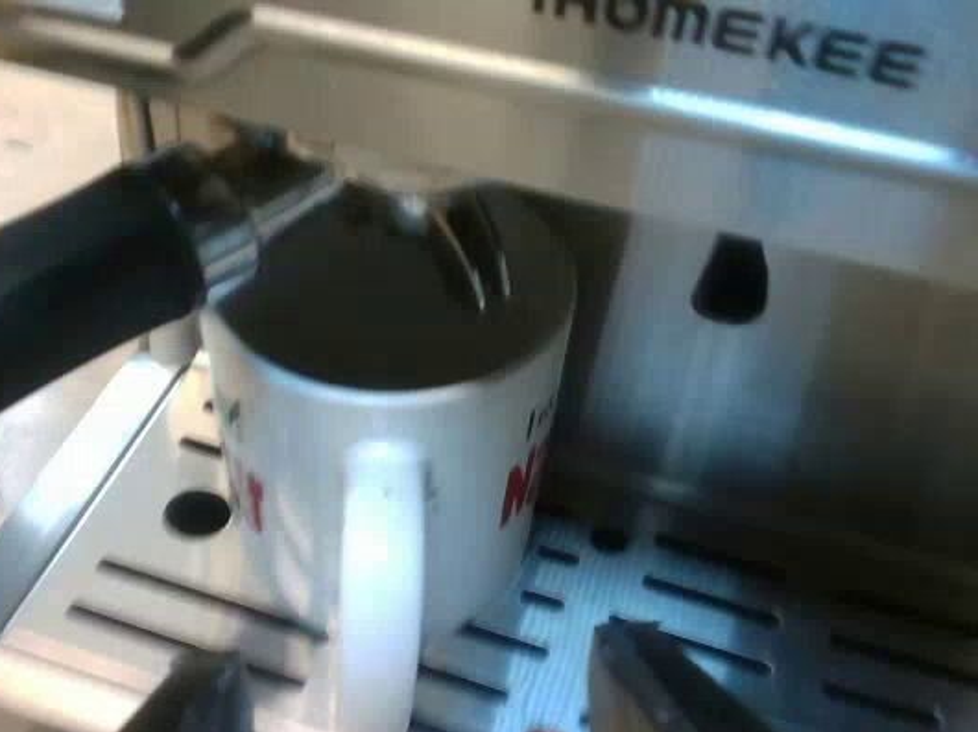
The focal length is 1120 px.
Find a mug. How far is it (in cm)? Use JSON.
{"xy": [384, 410], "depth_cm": 21.7}
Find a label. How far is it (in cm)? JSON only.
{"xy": [783, 41], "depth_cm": 11.4}
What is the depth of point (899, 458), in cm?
28.5
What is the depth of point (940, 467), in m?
0.284
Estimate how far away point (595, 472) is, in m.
0.320
